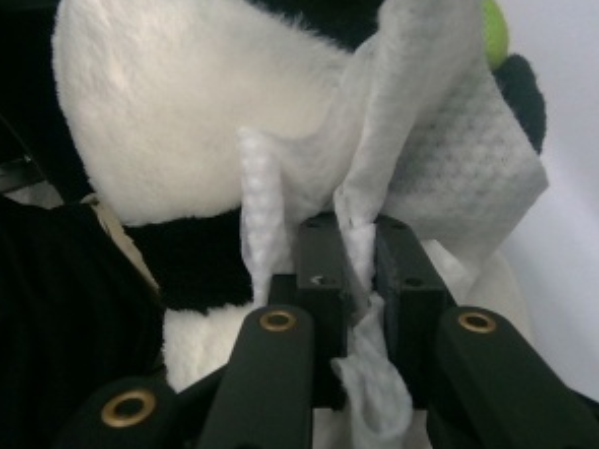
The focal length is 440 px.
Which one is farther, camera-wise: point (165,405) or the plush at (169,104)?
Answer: plush at (169,104)
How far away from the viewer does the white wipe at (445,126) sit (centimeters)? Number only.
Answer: 11.6
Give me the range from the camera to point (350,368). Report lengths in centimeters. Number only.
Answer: 7.8
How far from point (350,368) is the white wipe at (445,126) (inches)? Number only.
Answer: 2.8
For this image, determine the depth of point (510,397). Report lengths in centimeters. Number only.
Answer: 5.4
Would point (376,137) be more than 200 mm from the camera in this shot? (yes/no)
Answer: No.
